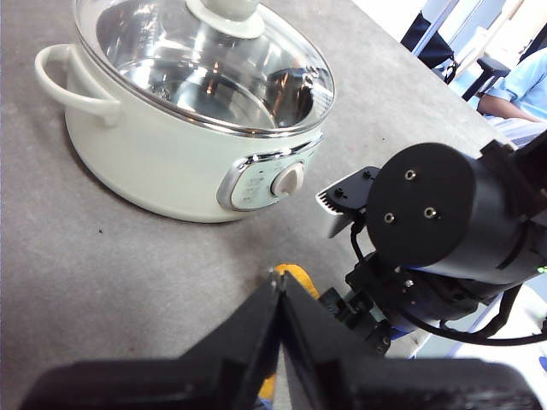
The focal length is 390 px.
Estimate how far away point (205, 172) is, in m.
0.319
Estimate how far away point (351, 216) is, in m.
0.291
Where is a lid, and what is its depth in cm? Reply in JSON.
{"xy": [253, 91], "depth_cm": 45.3}
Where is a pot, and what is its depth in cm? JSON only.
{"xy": [198, 102], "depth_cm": 45.0}
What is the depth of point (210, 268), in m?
0.371
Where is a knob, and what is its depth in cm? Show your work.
Location: (287, 183)
Endpoints: (272, 192), (304, 171)
Apparent span = √((304 - 272)² + (192 - 171)²) = 38 px
Real span ≈ 3.6 cm
Distance = focal length · real span / apparent span = 390 · 3.6 / 38 = 36.9 cm
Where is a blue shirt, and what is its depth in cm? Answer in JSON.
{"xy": [523, 87], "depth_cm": 148.8}
